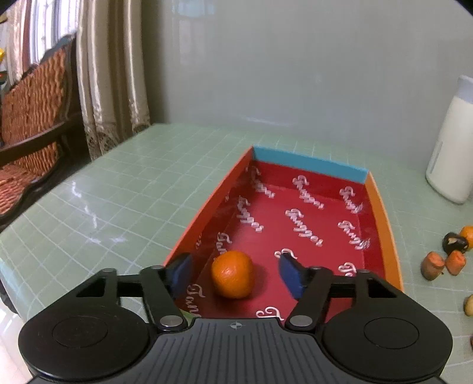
- Hey, how wide's the orange at pixel column 232, row 270? I need it in inches. Reply in plain English.
- To fit around the orange at pixel column 232, row 270, the fingers should spread 1.3 inches.
- Quick one: depth of the orange at pixel column 232, row 270? I need it in inches. Reply in plain English.
- From the lens, the orange at pixel column 232, row 270 is about 6.2 inches away.
